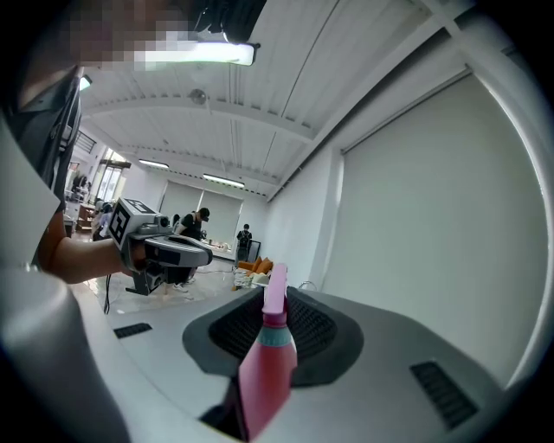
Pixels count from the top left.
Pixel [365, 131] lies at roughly one hundred centimetres from the camera.
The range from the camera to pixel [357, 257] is ninety-three centimetres.
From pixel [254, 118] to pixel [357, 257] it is one hundred eighty-one centimetres.
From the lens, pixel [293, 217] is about two hundred six centimetres away.
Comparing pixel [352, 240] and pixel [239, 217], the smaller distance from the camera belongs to pixel [352, 240].
